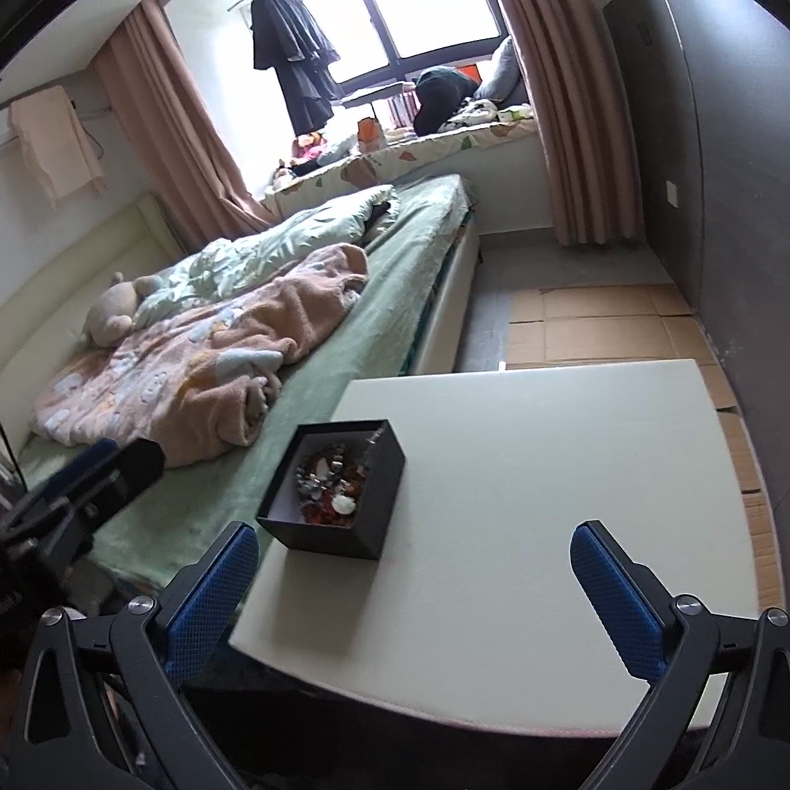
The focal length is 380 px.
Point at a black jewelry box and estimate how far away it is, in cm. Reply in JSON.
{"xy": [384, 476], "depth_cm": 33.4}
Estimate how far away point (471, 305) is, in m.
1.44
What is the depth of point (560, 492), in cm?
30.1
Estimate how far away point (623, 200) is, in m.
1.26
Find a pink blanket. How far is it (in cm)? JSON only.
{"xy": [192, 382], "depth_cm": 48.0}
